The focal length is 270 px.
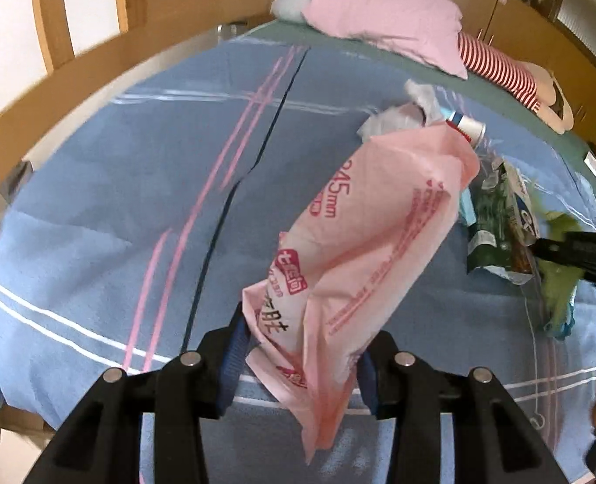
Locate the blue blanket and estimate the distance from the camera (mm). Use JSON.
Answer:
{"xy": [132, 188], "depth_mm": 202}

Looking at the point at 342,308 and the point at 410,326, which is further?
the point at 410,326

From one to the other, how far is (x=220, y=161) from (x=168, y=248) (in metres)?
0.101

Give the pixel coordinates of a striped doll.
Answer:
(509, 74)

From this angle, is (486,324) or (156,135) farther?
(156,135)

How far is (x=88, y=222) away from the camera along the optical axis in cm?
17.7

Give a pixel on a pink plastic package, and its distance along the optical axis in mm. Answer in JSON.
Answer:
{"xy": [365, 240], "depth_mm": 92}

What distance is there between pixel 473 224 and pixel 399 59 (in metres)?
0.535

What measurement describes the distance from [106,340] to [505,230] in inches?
12.82

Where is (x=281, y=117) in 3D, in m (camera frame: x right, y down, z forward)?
(-0.019, -0.140, 0.279)

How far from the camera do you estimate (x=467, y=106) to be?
1.359 feet

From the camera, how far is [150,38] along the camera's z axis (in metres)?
0.295

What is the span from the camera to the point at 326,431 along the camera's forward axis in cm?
9.3

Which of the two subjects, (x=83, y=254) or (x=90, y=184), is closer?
(x=83, y=254)

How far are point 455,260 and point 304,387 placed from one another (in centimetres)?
16.7

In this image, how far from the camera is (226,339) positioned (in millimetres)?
88

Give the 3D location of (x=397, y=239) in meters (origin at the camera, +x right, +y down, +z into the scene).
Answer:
(0.034, -0.001, 0.089)

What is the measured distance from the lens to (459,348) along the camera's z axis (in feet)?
0.522

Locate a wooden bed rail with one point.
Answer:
(58, 87)

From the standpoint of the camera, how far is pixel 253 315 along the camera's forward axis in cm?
11.1

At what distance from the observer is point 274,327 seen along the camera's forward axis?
0.110m

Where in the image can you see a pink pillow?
[382, 8]
